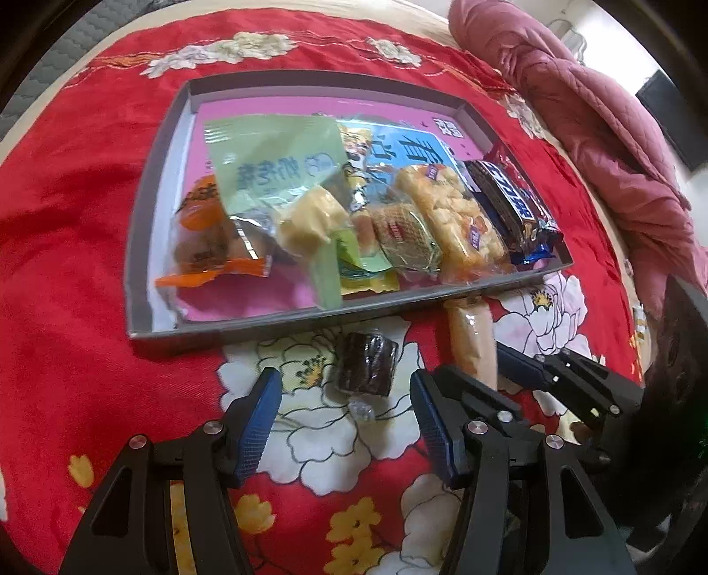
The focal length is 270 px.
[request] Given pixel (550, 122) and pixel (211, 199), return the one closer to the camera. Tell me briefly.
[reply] Of pixel (550, 122) and pixel (211, 199), the shallower in depth is pixel (211, 199).
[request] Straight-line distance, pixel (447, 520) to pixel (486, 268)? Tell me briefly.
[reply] The distance separating pixel (447, 520) and pixel (486, 268) is roughly 147 mm.
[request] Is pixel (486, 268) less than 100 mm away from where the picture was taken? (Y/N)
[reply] N.
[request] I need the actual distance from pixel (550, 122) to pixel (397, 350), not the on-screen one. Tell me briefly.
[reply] The estimated distance from pixel (397, 350) to pixel (550, 122) is 746 mm.
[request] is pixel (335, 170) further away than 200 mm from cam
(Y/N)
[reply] N.
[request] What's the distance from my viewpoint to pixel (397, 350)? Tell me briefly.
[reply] From the viewpoint of this photo, pixel (397, 350) is 141 mm away.
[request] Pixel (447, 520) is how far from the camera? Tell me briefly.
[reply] The distance between the lens and pixel (447, 520) is 109 mm.
